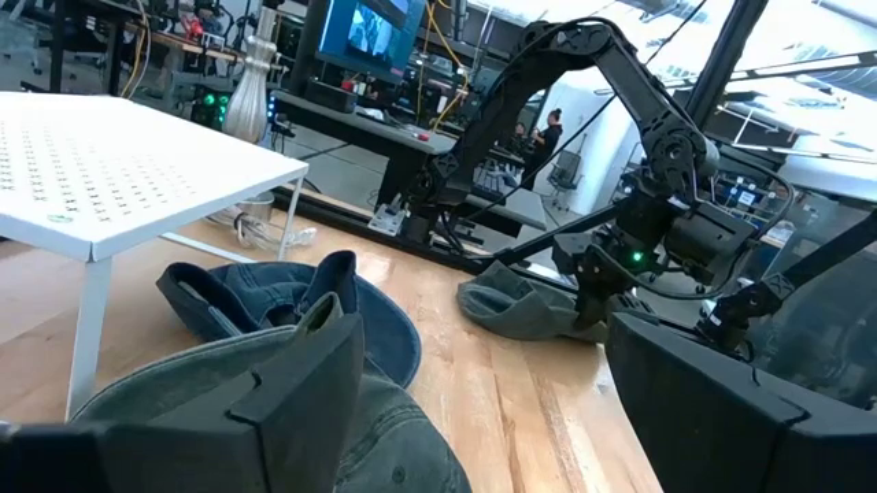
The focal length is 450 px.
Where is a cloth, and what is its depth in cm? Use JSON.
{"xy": [525, 310], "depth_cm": 58.4}
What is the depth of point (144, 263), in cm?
46.0
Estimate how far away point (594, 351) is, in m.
0.645
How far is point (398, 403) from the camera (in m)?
0.320
